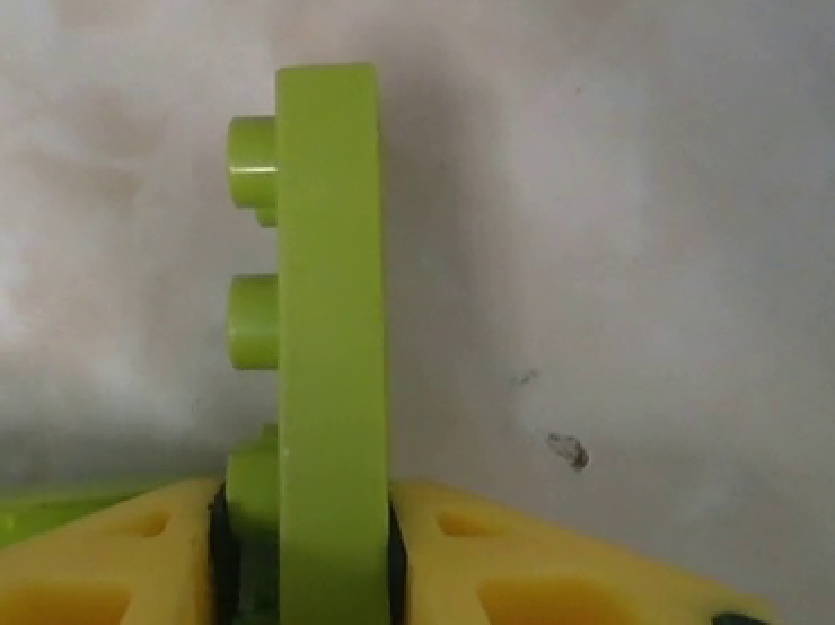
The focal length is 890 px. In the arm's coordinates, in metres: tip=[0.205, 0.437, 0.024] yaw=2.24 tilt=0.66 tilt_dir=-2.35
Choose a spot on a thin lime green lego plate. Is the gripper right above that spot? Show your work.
Thin lime green lego plate: at (330, 292)
Going straight down, the gripper lands at: (306, 523)
Error right in the image: about 0.004 m
Error up in the image: about 0.024 m
Image right, in the arm's axes = (cos(yaw), sin(yaw)) = (cos(2.24), sin(2.24)) = (-0.620, 0.784)
Image up, in the arm's axes = (-sin(yaw), cos(yaw)) = (-0.784, -0.620)
Move = error right * image right + error up * image up = 0.004 * (-0.620, 0.784) + 0.024 * (-0.784, -0.620) = (-0.021, -0.012) m
Target = tip + move = (0.205, 0.437) + (-0.021, -0.012) = (0.184, 0.425) m
Length of the move = sqrt((-0.021)^2 + (-0.012)^2) = 0.024 m
Lined up (within 0.02 m)? 0.024 >= 0.02, so no
